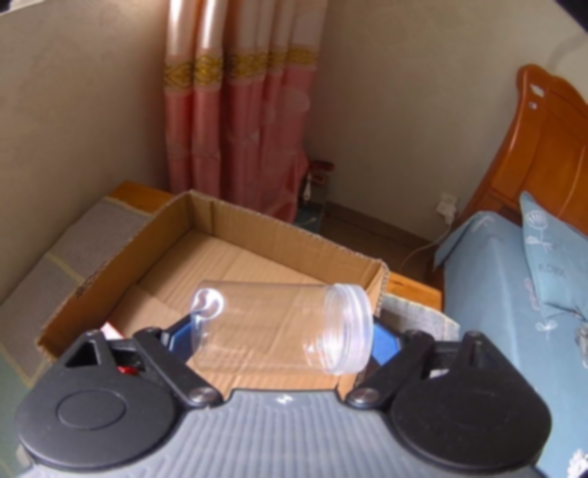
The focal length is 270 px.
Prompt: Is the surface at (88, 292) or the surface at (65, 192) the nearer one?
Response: surface at (88, 292)

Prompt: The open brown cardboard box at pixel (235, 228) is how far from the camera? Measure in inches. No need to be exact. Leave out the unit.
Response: 13

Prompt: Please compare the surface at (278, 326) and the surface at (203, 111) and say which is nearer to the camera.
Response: surface at (278, 326)

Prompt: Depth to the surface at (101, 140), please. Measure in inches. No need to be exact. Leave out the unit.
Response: 14

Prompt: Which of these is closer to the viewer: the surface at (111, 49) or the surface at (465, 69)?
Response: surface at (111, 49)

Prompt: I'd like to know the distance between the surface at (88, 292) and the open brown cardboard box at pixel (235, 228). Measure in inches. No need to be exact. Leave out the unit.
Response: 7

